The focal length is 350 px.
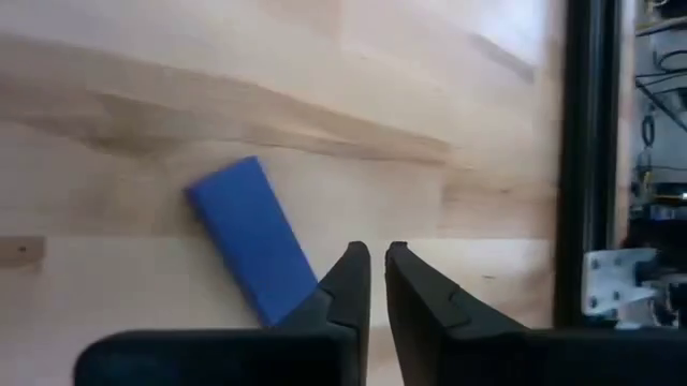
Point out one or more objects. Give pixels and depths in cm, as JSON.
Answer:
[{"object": "black frame rail", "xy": [585, 161], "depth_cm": 28.7}, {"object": "blue block", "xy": [249, 238], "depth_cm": 12.7}]

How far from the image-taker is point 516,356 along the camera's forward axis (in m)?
0.04

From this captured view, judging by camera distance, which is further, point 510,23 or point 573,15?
point 573,15

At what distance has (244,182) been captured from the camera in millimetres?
126

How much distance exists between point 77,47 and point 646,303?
479 millimetres

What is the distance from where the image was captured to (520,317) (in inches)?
10.03

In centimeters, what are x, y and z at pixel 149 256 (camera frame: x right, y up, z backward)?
(-6.5, -2.0, -11.4)

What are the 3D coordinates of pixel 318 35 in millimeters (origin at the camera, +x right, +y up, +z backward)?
(-12, 70, -151)

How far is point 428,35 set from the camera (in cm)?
19.3

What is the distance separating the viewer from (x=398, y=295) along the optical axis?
3.31 inches

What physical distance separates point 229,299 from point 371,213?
76 mm

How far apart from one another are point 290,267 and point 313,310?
0.243 feet

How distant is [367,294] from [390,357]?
0.407 feet

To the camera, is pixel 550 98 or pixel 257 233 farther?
pixel 550 98

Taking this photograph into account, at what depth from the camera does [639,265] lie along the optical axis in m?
0.35

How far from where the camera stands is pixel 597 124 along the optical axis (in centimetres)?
30.6

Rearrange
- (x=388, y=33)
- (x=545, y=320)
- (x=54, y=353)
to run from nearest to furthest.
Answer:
(x=54, y=353) < (x=388, y=33) < (x=545, y=320)

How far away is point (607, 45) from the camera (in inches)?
12.41
